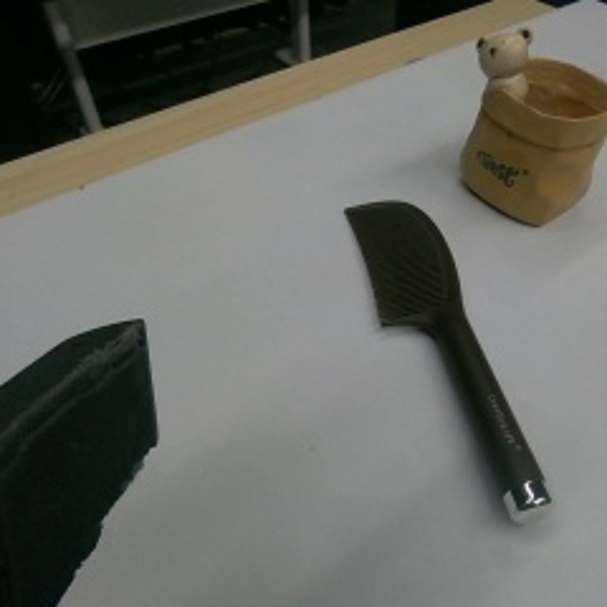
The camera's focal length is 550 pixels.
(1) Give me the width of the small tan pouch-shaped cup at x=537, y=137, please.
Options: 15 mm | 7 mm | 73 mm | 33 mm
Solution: 73 mm
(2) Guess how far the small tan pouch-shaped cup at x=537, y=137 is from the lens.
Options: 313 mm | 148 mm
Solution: 313 mm
